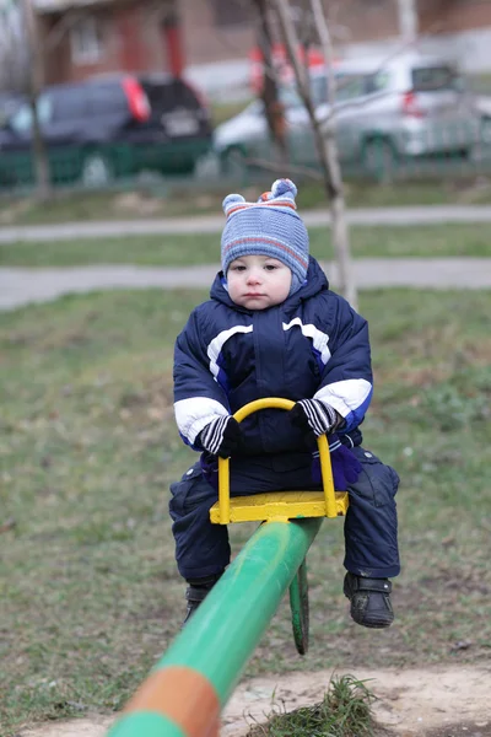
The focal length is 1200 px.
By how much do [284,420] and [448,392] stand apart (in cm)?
362

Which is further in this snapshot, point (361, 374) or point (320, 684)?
point (320, 684)

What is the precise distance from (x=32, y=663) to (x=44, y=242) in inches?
433

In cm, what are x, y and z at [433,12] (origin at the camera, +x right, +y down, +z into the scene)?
(497, -936, 3161)

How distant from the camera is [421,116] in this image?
15.5 meters

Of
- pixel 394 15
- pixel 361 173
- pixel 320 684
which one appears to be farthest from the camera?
pixel 394 15

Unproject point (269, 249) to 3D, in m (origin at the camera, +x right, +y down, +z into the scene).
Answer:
(0.06, -0.30, 3.03)

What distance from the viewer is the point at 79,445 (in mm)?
6578

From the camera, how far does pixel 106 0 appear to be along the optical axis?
36.4 m

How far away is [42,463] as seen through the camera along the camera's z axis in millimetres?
6328

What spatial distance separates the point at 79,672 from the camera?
12.7 feet

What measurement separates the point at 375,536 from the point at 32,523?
2769mm

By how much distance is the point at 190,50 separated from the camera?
1340 inches

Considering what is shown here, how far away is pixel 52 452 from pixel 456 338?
2489mm

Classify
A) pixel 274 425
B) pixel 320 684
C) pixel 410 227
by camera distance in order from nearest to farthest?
pixel 274 425 → pixel 320 684 → pixel 410 227

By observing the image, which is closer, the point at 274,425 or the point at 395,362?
the point at 274,425

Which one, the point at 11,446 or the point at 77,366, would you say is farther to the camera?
the point at 77,366

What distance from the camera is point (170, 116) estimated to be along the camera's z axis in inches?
779

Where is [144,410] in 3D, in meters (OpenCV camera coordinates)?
(-0.59, 0.25, 6.97)

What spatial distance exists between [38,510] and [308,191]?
10.6 m

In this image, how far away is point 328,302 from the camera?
309 cm

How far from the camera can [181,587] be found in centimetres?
460

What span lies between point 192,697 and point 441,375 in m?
4.83
